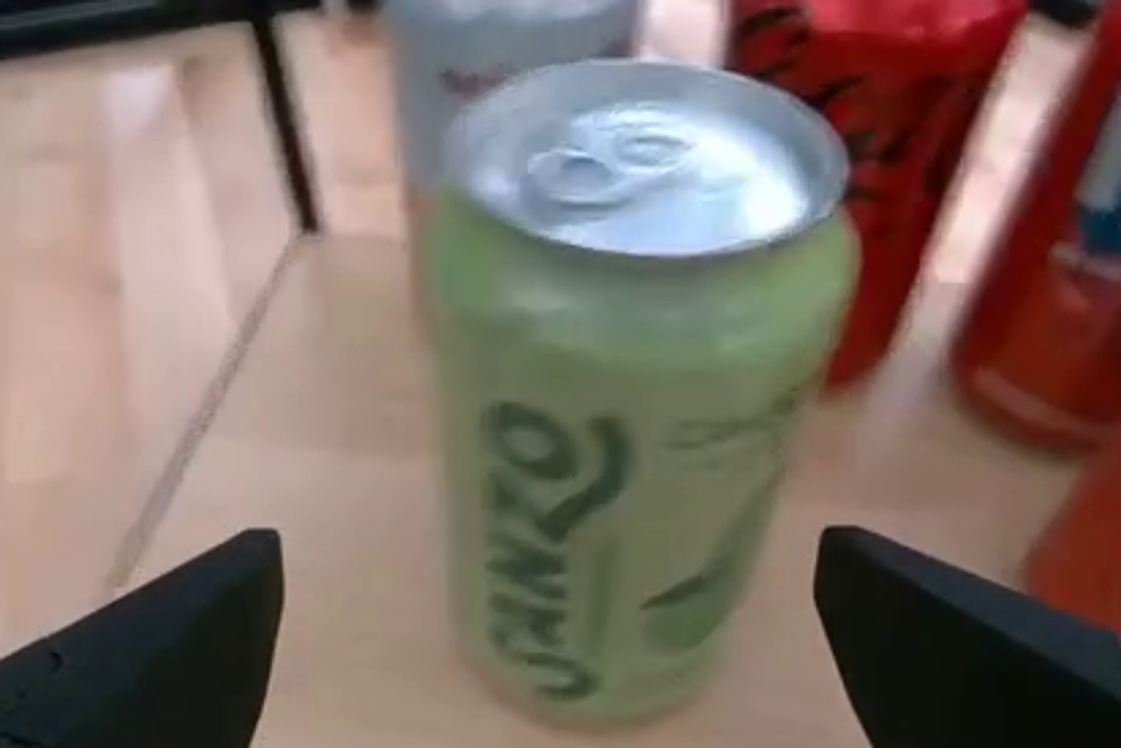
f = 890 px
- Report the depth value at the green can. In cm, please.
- 11.2 cm
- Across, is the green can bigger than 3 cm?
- yes
